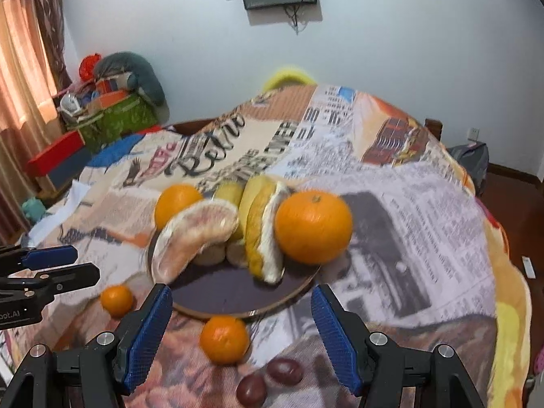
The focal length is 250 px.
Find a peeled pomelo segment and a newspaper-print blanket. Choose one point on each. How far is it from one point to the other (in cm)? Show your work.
Peeled pomelo segment: at (207, 223), depth ≈ 22.9 cm
Newspaper-print blanket: at (426, 270), depth ≈ 20.2 cm
Gap in the image plane ≈ 22.5 cm
Depth gap = 22.9 − 20.2 = 2.7 cm
Total distance = √(gap in the image plane² + depth gap²) = √(22.5² + 2.7²) = 22.7 cm
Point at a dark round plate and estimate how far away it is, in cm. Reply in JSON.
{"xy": [205, 292], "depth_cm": 23.1}
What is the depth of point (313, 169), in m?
0.36
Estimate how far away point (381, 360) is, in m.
0.06
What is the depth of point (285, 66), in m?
1.23
